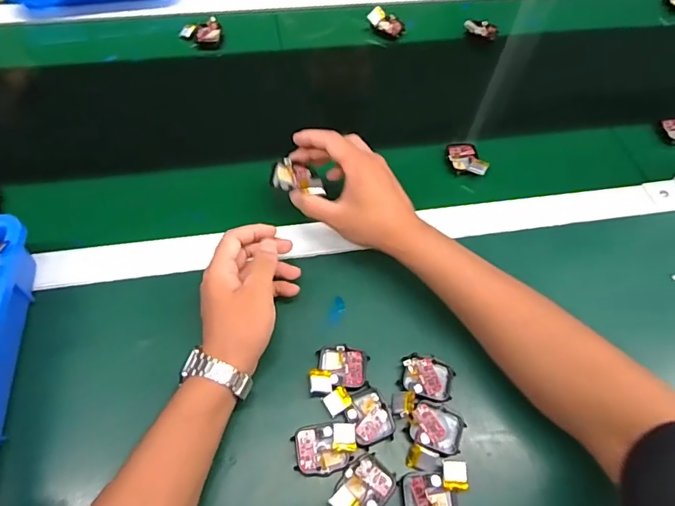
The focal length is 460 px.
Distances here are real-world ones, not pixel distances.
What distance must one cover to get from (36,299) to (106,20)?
0.435 m

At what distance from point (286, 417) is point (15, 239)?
283 millimetres

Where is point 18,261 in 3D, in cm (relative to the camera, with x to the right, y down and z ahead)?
(-28.0, 0.8, 39.7)

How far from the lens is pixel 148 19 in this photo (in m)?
0.660

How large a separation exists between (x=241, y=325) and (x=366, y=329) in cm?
13.4

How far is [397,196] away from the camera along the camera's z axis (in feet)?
1.377

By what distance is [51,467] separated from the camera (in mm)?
393

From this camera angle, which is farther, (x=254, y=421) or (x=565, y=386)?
(x=254, y=421)

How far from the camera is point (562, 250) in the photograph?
19.56 inches

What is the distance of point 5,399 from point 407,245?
36.4cm

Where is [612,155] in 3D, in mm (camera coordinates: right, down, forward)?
(350, -124, 585)

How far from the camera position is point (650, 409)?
319mm

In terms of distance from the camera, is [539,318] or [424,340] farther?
[424,340]

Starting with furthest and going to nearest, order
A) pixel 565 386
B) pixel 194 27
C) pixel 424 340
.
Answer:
pixel 194 27 → pixel 424 340 → pixel 565 386

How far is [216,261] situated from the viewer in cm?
38.3

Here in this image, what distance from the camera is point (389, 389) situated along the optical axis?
0.413 metres

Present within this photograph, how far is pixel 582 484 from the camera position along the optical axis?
1.161 feet

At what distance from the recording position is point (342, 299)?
452mm

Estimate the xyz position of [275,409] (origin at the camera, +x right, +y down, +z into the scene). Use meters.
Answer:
(-0.055, 0.138, 0.398)

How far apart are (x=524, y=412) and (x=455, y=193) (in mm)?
272

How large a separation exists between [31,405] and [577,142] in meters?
0.697

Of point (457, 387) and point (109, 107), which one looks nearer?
point (457, 387)

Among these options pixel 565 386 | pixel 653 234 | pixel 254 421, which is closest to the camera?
pixel 565 386
